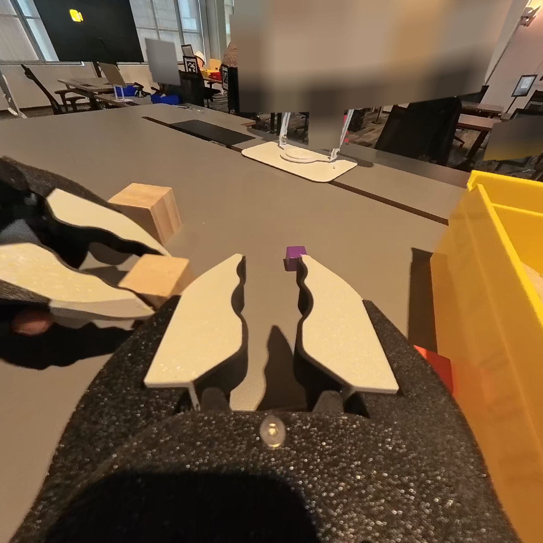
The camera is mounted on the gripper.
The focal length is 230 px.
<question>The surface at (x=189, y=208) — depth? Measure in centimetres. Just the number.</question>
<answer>33.7</answer>
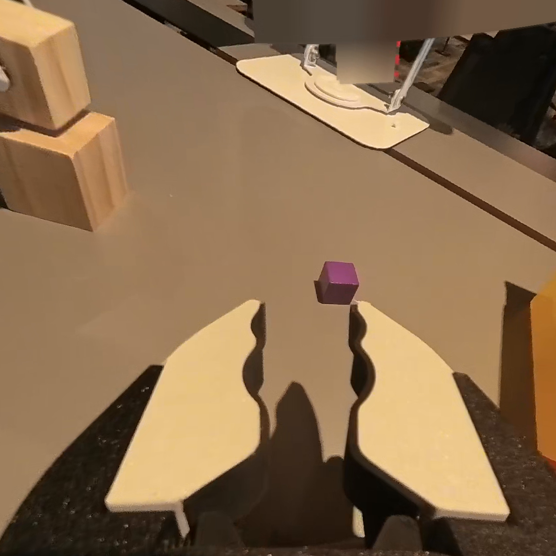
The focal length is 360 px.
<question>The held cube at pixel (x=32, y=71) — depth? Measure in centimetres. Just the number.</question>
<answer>19.6</answer>
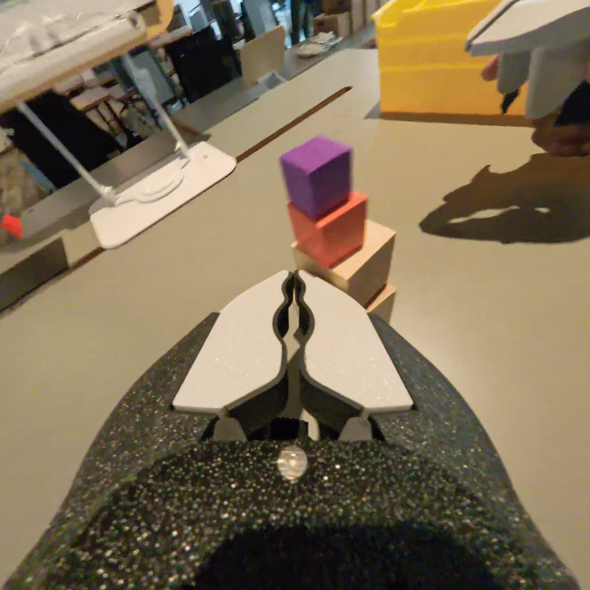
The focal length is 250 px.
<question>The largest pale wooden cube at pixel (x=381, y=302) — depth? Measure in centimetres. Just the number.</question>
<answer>14.8</answer>
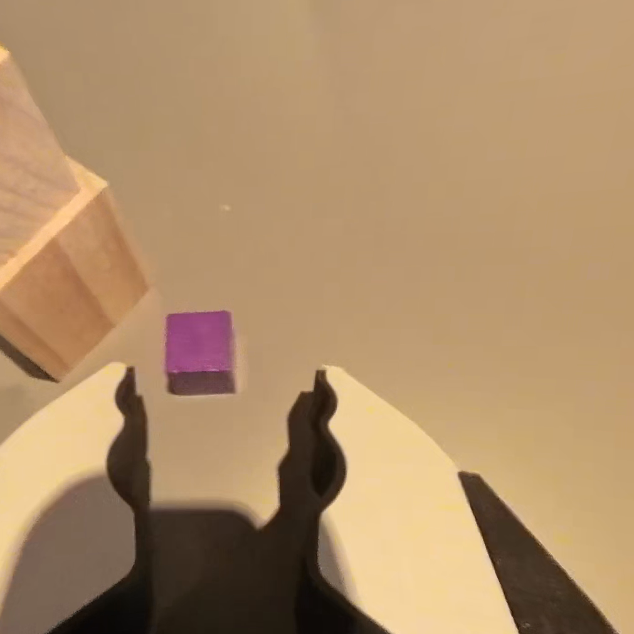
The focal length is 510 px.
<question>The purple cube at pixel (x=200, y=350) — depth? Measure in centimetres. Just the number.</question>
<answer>14.9</answer>
